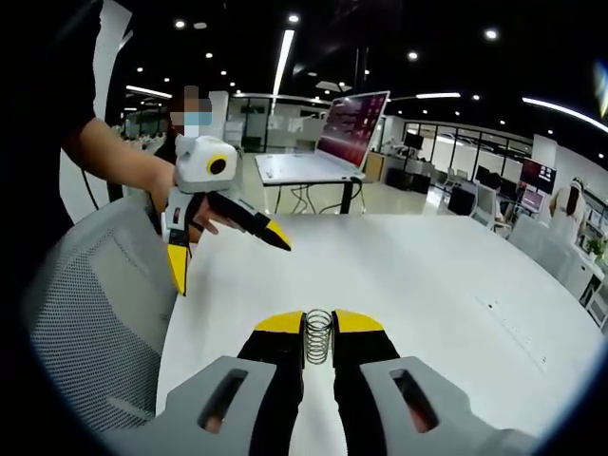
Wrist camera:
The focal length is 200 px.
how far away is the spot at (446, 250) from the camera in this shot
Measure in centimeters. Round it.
51 cm
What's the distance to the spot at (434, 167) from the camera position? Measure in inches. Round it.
177 in
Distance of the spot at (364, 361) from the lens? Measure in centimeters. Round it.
6 cm
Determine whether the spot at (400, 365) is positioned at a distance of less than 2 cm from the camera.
no
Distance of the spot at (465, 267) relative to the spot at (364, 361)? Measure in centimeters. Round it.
55 cm
